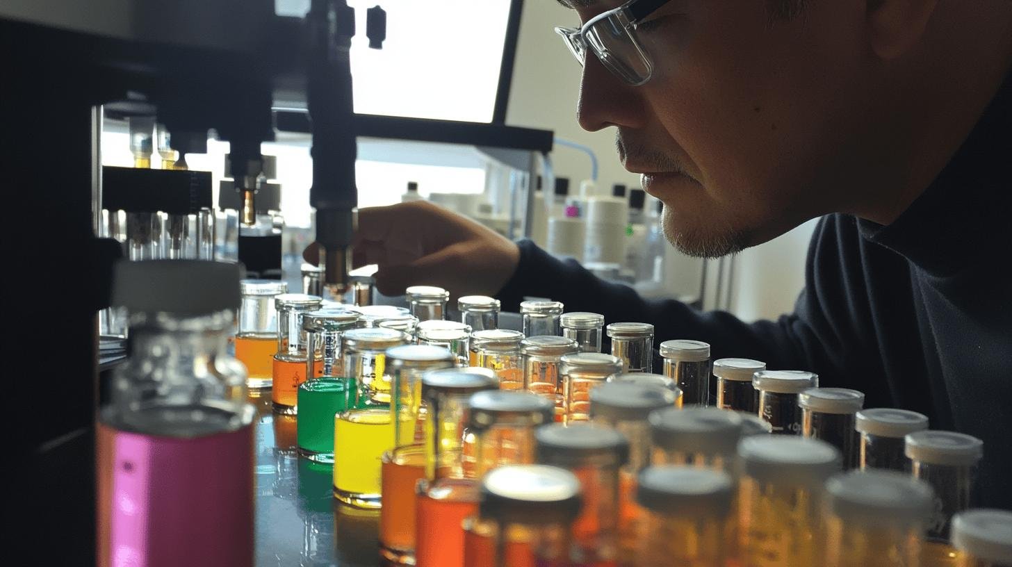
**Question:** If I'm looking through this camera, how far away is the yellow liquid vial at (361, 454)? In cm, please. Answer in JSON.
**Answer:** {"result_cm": 36.6}

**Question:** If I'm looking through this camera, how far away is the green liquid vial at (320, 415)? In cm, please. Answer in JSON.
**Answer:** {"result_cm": 41.0}

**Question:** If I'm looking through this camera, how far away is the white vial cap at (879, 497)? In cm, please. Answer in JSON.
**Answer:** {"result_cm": 25.5}

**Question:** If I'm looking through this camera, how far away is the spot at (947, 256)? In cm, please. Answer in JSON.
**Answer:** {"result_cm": 44.7}

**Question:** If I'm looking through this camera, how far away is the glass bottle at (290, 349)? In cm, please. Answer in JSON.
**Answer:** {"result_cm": 47.4}

